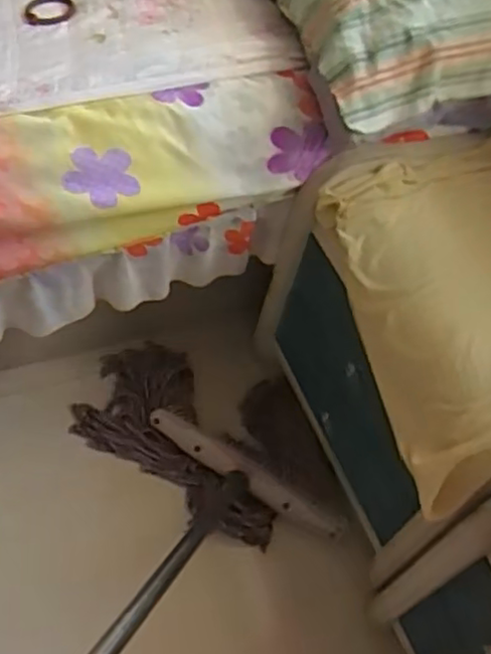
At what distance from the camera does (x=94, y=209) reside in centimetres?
84.3

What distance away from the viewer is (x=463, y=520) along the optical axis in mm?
735

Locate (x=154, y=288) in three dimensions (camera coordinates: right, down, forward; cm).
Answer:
(-13.7, -5.8, 101.0)

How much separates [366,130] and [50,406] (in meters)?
0.69

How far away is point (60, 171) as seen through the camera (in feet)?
2.66

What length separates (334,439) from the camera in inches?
40.79

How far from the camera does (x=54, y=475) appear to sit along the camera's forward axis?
1112 millimetres

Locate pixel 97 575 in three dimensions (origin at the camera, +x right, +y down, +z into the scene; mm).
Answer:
(-232, 386, 1047)

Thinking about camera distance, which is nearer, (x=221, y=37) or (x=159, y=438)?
(x=221, y=37)

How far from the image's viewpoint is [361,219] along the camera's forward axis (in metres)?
0.91

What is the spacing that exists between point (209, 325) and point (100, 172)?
1.630ft

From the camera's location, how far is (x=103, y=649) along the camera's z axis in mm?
627

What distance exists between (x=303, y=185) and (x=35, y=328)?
0.44 meters

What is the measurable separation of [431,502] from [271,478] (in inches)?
14.03

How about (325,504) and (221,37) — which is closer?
(221,37)

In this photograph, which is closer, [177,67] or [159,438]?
[177,67]

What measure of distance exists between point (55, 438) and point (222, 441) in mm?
284

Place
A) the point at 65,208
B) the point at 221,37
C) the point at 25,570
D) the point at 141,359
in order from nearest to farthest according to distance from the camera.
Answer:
the point at 65,208
the point at 221,37
the point at 25,570
the point at 141,359

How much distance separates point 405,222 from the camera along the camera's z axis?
898mm

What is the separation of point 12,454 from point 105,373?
0.21 metres

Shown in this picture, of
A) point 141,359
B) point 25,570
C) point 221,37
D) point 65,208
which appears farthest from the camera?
point 141,359

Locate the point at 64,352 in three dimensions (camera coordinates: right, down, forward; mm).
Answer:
(-326, 46, 1201)

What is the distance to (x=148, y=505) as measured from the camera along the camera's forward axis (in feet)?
3.60
